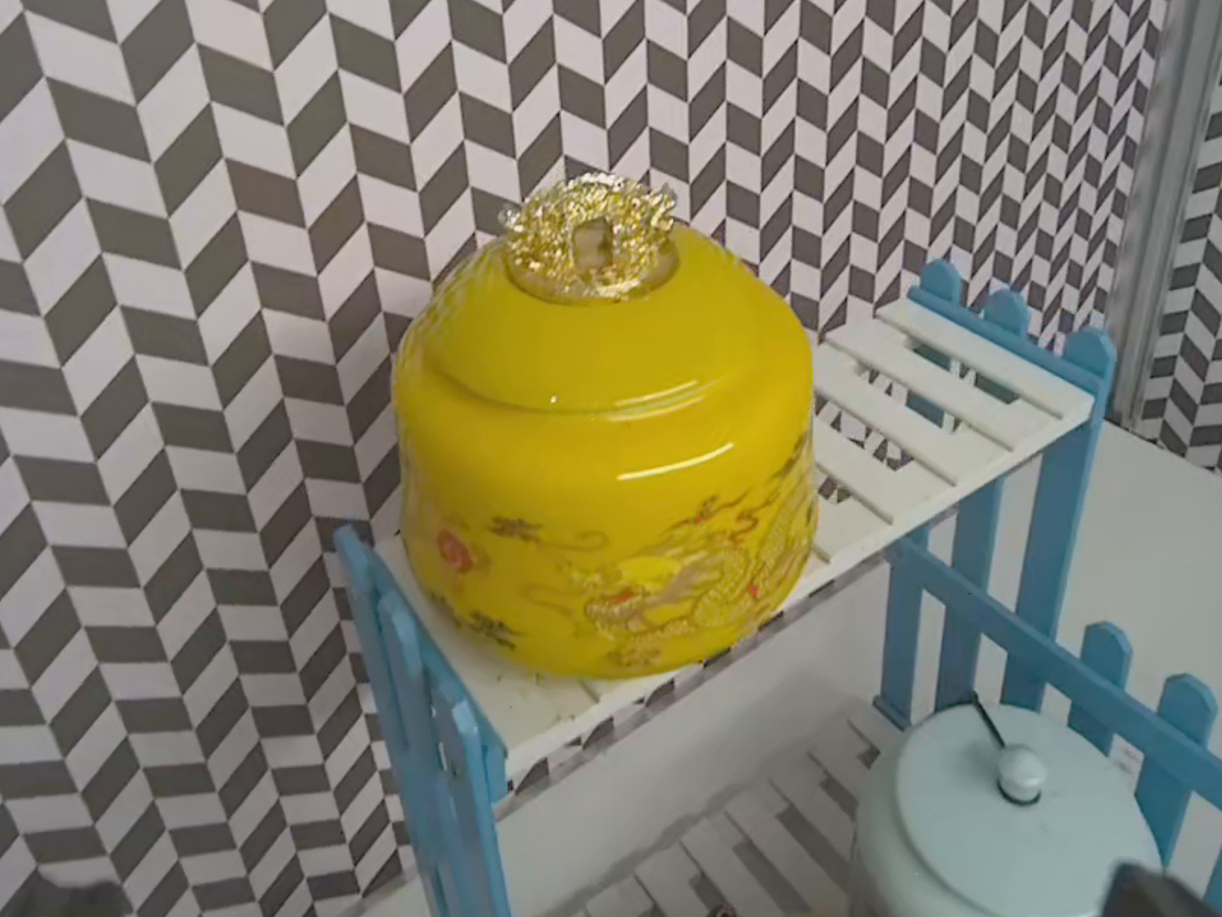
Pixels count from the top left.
> is the yellow jar over 70 millimetres wide
Yes.
